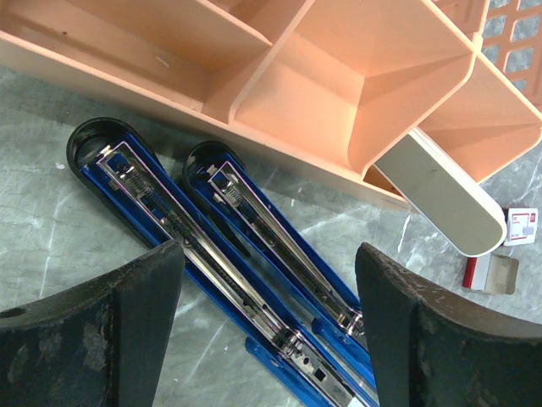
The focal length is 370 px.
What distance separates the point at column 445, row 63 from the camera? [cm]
about 16.0 cm
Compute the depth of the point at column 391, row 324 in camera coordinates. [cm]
about 9.8 cm
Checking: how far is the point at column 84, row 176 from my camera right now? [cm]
about 14.8 cm
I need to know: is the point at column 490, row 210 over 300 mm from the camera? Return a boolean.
false
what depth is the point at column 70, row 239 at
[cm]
about 15.6 cm
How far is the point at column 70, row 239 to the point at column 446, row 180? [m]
about 0.184 m
